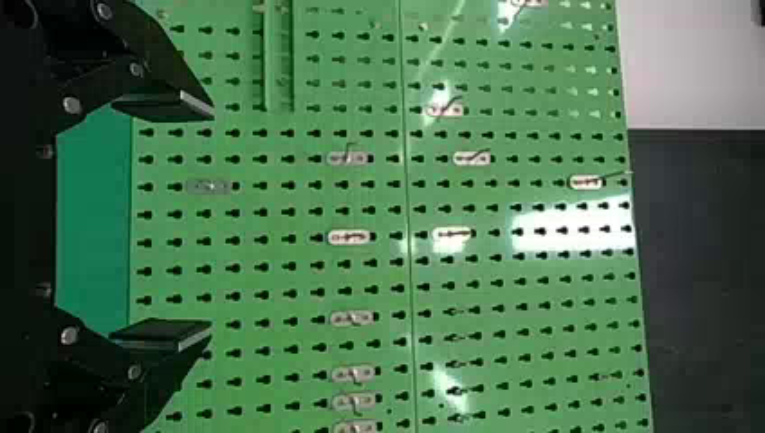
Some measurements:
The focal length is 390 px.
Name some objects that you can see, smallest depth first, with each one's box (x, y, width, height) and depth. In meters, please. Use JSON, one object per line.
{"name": "green metal bar", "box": [262, 0, 16, 112], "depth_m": 0.817}
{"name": "green metal pegboard", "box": [132, 0, 519, 433], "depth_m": 0.835}

